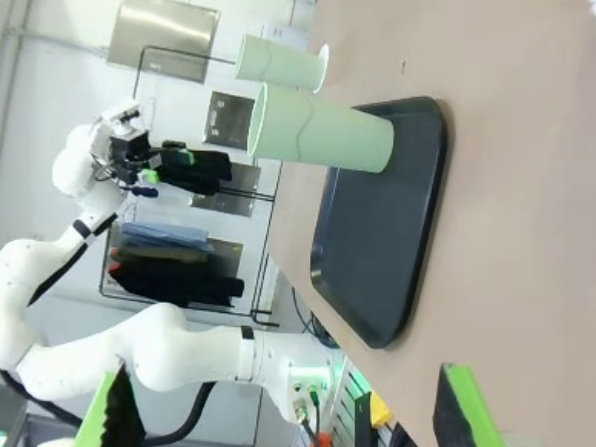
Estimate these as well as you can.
what is distance of point (14, 43) to the camera
(Unit: cm) Digits only. Answer: 384.4
Depth estimate for point (406, 406), please. (Unit: cm) Digits only. Answer: 49.9
So how far is point (572, 209) from point (406, 406)? (Unit: cm) Digits only. Answer: 25.6
Which one's further back, point (572, 209) or point (360, 96)? Answer: point (360, 96)
Distance from camera to point (306, 146) minus distance to point (555, 363): what is it? (Unit: cm) Digits only. Answer: 28.9
How far from point (14, 43) is point (360, 96)? (Unit: cm) Digits only. Answer: 402.5
What's the length of the vector from point (306, 146) to point (463, 403)? (Unit: cm) Digits only. Answer: 51.2
